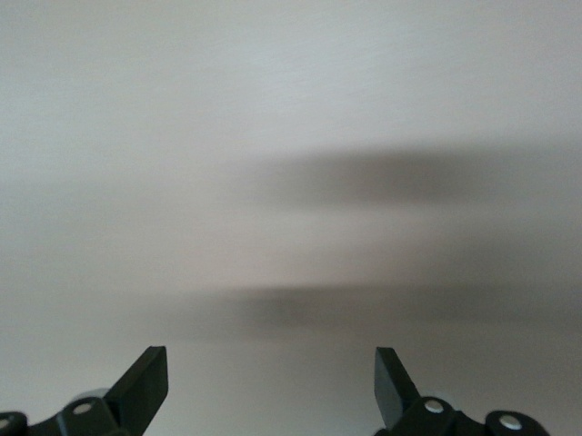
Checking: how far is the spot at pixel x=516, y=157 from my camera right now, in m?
0.176 m
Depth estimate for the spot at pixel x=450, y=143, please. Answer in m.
0.181 m
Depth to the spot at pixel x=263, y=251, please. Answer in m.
0.218 m
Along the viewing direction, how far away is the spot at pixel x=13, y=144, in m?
0.232 m
